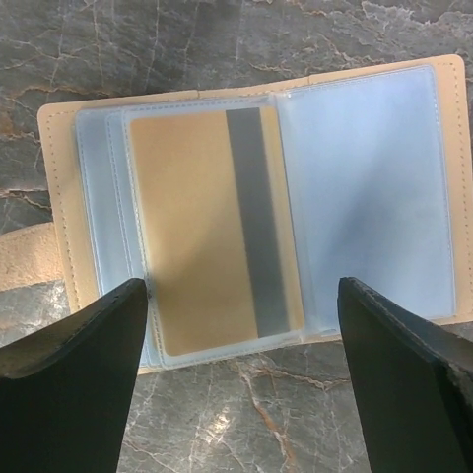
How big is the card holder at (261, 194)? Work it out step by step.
Actual span ≈ 13.6 cm
Edge pixels: (92, 243), (448, 197)
Span in pixels = √((448 - 92)² + (243 - 197)²) = 359 px
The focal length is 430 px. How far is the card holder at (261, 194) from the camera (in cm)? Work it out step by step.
Depth = focal length · actual span / span in pixels = 430 · 13.6 / 359 = 16.3 cm
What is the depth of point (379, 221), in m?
0.161
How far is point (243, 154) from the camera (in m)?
0.153
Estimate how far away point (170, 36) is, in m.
0.166
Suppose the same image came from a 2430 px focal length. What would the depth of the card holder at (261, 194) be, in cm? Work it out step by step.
Depth = focal length · actual span / span in pixels = 2430 · 13.6 / 359 = 92.1 cm
